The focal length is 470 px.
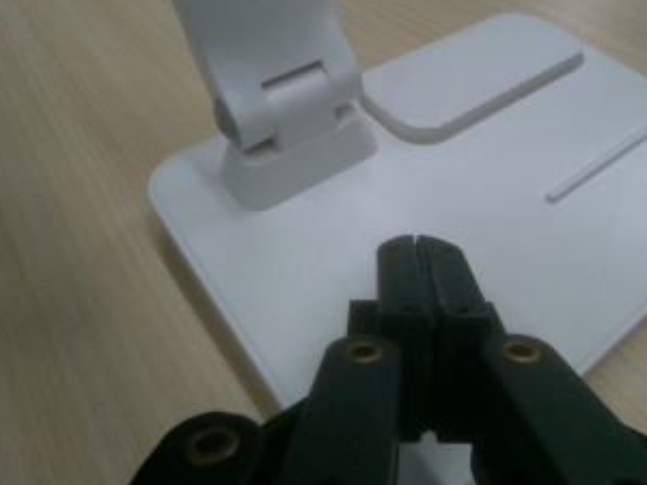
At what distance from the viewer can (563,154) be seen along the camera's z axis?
14.1 centimetres

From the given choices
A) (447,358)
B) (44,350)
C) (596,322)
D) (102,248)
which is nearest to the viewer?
(447,358)

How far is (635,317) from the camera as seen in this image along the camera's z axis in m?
0.106

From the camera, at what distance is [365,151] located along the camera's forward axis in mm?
144

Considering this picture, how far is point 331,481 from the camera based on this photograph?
0.156 feet

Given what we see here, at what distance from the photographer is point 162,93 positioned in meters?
0.206

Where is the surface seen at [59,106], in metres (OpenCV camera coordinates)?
(-0.108, -0.056, 0.205)

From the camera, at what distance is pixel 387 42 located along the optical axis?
0.221 metres

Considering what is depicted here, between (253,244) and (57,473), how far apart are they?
0.224ft

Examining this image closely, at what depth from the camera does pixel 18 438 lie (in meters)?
0.118

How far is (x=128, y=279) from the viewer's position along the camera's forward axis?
5.69 inches

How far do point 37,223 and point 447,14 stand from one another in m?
0.204

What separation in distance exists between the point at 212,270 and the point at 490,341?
3.08 inches

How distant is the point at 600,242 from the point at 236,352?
0.102m

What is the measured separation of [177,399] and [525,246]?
0.320ft

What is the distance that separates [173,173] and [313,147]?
44 mm

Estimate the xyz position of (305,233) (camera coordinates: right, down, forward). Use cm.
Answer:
(-0.5, -0.2, 13.0)

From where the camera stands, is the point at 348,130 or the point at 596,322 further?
the point at 348,130

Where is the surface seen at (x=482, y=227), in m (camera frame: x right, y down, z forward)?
(0.044, -0.004, 0.126)

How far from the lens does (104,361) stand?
0.128m

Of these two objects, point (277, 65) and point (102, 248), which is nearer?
point (277, 65)

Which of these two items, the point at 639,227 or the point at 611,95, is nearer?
the point at 639,227

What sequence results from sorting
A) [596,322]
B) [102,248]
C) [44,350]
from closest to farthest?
[596,322] < [44,350] < [102,248]
